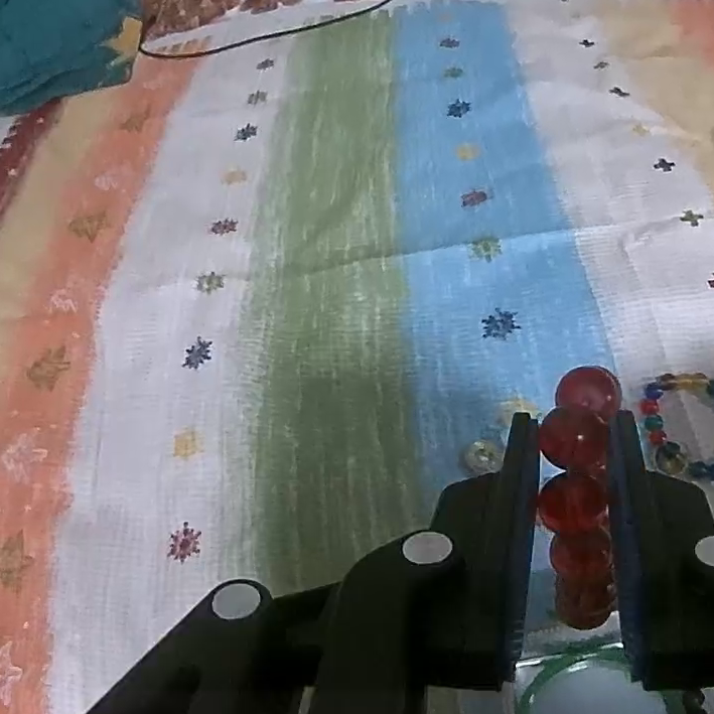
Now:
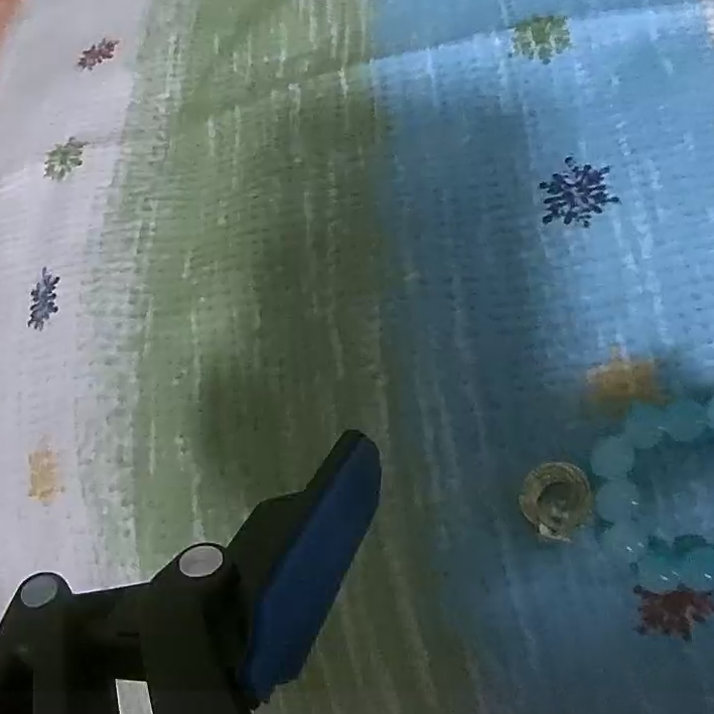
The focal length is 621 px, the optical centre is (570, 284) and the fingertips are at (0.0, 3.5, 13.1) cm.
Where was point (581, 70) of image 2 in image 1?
[507, 265]
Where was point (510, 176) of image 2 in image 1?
[469, 316]
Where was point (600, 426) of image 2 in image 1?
[507, 427]
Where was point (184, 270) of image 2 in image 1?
[292, 348]
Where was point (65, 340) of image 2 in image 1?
[216, 375]
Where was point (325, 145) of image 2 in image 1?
[374, 294]
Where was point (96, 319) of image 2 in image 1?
[238, 365]
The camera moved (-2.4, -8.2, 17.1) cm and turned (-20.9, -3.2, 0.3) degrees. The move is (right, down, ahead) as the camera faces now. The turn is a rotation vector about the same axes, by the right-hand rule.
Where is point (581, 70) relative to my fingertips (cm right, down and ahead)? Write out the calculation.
In image 1: (507, 265)
Lens distortion: too large to triangulate
Depth ≈ 19.4 cm
Right of the camera ≈ 0.4 cm
Down from the camera ≈ -7.0 cm
From the fingertips = (right, down, depth) − fingertips = (0.4, -7.0, 19.4) − (0.0, 3.5, 13.1) = (0.4, -10.5, 6.3) cm
Is that point where the fingertips would close? no
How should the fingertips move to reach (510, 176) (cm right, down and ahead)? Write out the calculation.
In image 1: (469, 316)
Lens distortion: small
Without the rotation = (469, 316) rotated by (20.9, 3.2, -0.3) degrees = (500, 84)
Shift in y = 84 − 176 = -92 px
Pixels from centre = 84 − 284 = -200 px
Depth = (focal length × move down − pixels from centre × move ahead) / shift = (621 × (-8.2) − (-200) × 17.1) / (-92) = (-5092.2 − (-3420)) / (-92) = -1672.2 / (-92) = 18.2 cm
Right of the camera = (x − centre x) × depth / focal length = (510 − 570) × 18.2 / 621 = -1.8 cm
Down from the camera = (y − centre y) × depth / focal length = (176 − 284) × 18.2 / 621 = -3.2 cm
From the fingertips = (right, down, depth) − fingertips = (-1.8, -3.2, 18.2) − (0.0, 3.5, 13.1) = (-1.8, -6.7, 5.1) cm
Is that point where the fingertips would close? no
